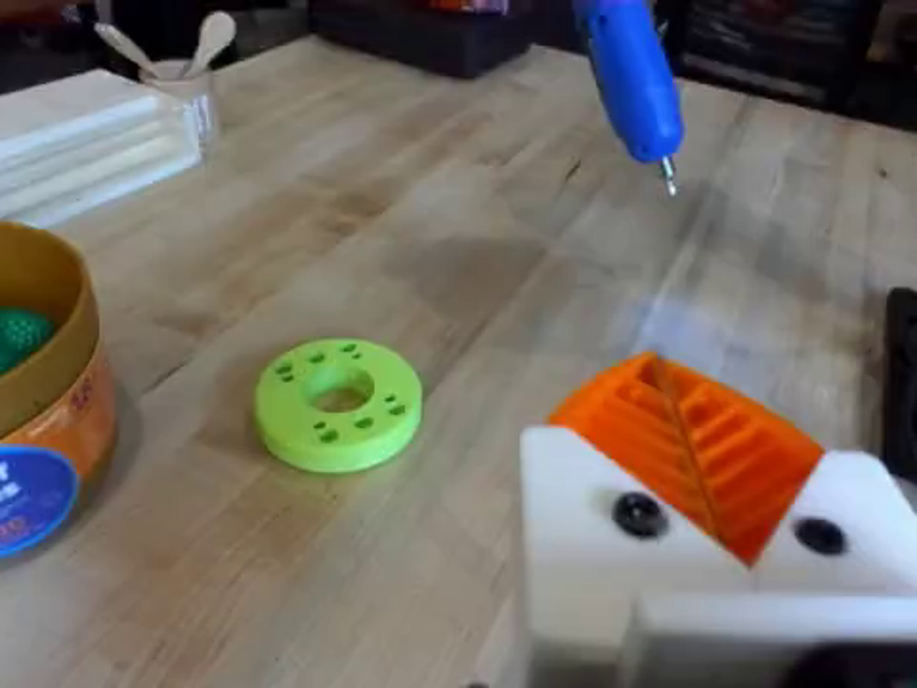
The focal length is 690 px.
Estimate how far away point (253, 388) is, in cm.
39.3
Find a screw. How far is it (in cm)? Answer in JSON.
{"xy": [639, 516], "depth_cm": 11.4}
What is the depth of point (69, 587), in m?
0.29
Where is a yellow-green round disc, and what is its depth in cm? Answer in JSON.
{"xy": [339, 388], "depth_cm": 38.6}
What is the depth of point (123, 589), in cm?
29.4
